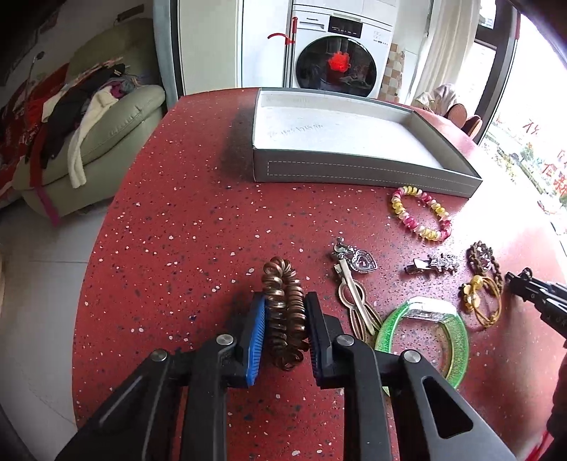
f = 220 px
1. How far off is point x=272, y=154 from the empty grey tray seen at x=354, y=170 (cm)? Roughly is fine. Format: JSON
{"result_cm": 8}
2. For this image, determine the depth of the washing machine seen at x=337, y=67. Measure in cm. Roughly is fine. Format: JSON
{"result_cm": 94}
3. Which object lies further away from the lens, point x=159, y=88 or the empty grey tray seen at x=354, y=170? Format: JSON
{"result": "point x=159, y=88"}
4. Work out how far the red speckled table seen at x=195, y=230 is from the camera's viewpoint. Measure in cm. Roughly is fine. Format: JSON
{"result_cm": 16}
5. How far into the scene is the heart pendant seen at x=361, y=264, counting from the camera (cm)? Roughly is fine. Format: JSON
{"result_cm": 14}
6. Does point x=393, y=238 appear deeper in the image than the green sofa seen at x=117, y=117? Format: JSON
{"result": false}
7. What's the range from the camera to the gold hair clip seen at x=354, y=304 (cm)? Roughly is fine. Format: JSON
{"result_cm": 13}
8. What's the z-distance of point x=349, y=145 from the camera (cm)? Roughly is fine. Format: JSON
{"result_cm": 24}
